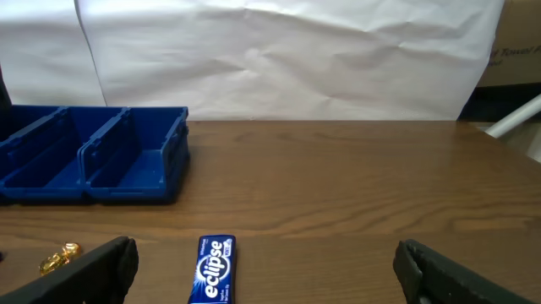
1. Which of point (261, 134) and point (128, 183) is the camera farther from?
point (261, 134)
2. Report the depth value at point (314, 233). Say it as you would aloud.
three hundred thirty-three millimetres
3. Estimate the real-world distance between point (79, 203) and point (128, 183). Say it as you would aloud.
sixty-four millimetres
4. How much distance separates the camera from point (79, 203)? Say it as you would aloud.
three hundred sixty-four millimetres
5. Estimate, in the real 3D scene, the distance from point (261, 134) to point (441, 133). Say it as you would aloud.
three hundred ninety-five millimetres
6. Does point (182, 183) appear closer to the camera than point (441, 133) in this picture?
yes
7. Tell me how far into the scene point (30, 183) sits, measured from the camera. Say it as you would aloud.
three hundred sixty-two millimetres
